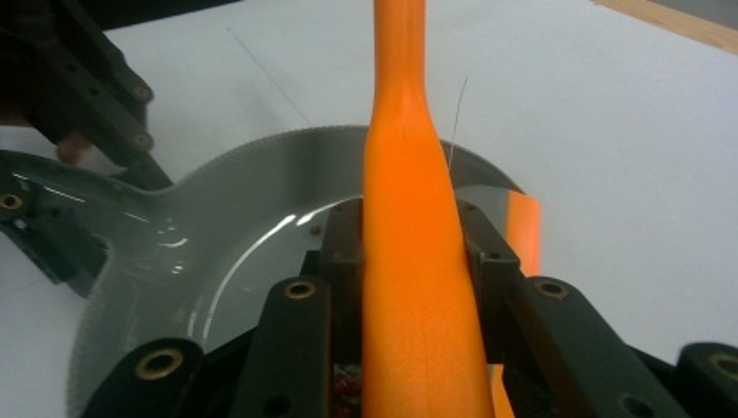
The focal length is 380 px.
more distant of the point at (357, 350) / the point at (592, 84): the point at (592, 84)
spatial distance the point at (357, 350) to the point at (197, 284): 11 centimetres
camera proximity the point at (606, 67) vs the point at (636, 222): the point at (636, 222)
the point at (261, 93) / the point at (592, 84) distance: 23 centimetres
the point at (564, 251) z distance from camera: 17 centimetres
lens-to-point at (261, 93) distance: 26 centimetres
